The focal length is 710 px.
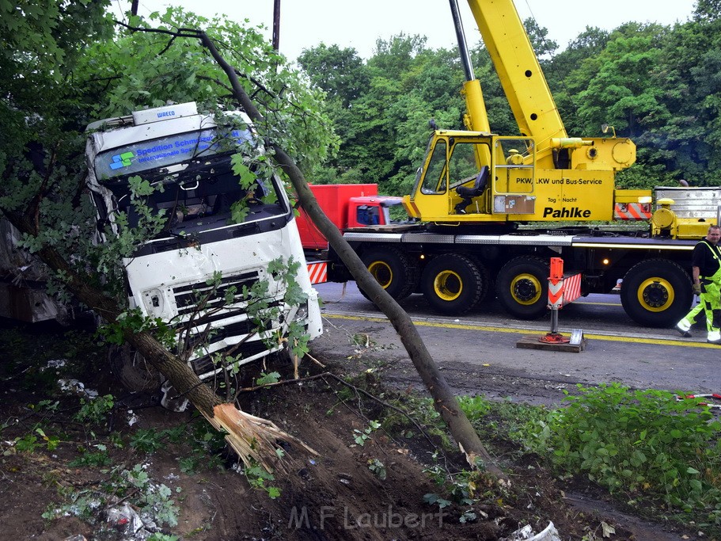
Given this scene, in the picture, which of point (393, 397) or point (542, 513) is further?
point (393, 397)

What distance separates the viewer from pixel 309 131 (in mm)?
7767

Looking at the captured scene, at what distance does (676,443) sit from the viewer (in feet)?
16.9

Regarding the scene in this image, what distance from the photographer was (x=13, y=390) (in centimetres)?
701

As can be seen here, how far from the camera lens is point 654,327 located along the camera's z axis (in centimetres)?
1066

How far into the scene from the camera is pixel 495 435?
19.7 ft

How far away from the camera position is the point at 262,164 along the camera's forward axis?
6079 millimetres

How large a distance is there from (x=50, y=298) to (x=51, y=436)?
11.8 feet

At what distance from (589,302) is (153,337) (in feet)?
30.2

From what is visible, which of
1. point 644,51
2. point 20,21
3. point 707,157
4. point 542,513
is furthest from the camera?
point 644,51

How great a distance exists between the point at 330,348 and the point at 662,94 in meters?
19.5

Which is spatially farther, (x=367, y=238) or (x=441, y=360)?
(x=367, y=238)

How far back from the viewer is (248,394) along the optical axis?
21.6ft

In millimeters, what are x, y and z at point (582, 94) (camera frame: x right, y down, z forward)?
(8598, -6791, 27247)

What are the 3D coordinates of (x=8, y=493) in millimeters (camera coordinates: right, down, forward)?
(-2264, 1435, 4569)

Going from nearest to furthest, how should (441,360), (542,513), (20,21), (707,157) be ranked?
(542,513) → (20,21) → (441,360) → (707,157)

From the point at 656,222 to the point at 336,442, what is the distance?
7.12 meters

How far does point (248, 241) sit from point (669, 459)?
3.92 m

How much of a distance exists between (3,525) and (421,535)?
8.44 feet

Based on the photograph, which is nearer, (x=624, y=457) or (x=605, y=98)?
(x=624, y=457)

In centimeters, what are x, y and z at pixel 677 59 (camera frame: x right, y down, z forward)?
(1071, -712, 2380)

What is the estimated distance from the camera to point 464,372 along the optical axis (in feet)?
27.4

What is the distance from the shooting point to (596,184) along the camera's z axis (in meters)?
11.3
